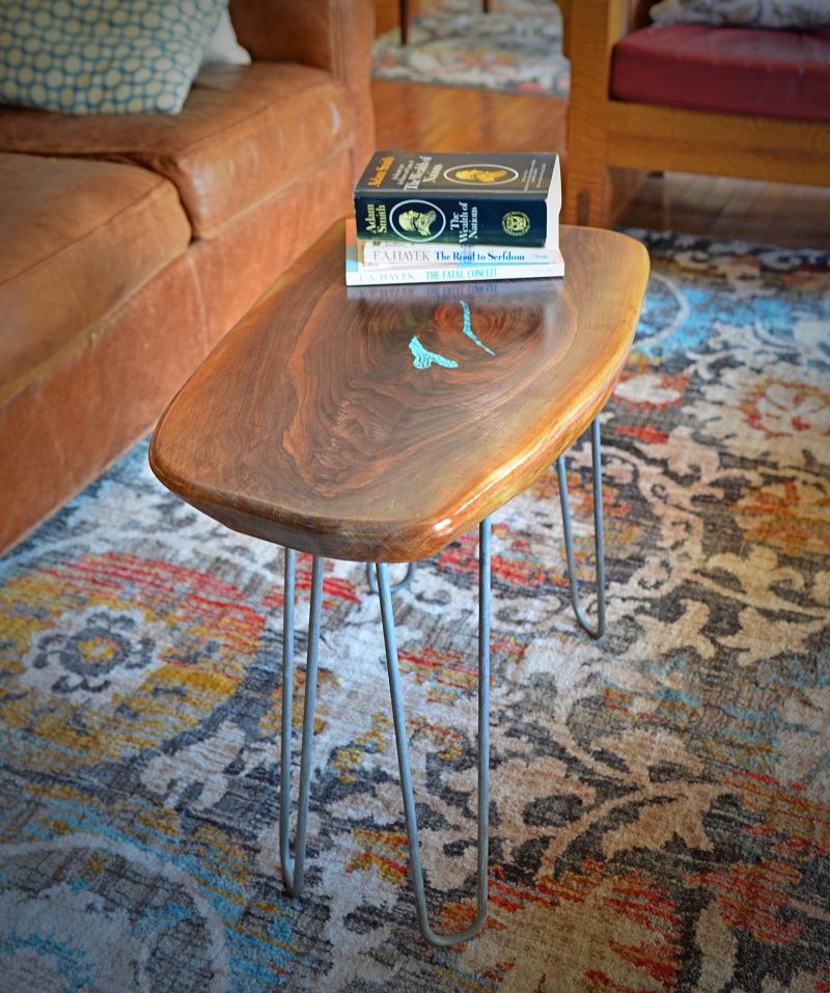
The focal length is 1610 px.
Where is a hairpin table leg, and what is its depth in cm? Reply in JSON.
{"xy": [482, 742], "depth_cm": 146.9}
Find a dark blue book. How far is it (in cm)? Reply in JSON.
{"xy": [460, 197], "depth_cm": 157.8}
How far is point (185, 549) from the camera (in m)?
2.046
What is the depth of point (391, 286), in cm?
163.5
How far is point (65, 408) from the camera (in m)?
2.028
